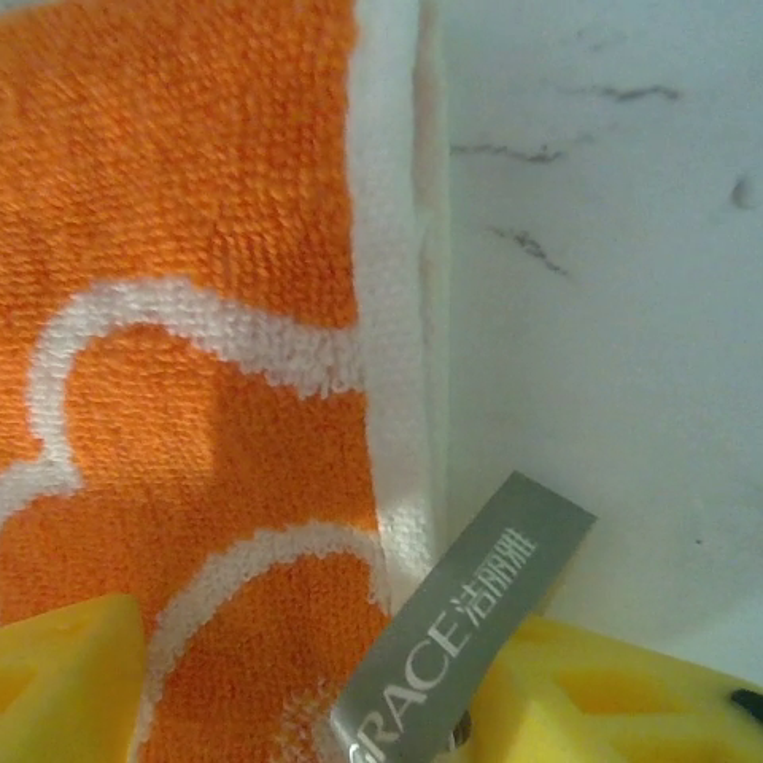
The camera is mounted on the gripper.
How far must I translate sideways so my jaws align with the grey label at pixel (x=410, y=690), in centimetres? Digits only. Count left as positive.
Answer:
-1.3
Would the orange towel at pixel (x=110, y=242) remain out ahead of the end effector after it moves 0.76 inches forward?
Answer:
Nope
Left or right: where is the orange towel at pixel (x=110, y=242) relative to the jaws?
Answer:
left
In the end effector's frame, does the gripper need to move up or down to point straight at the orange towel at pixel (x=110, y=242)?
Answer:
up
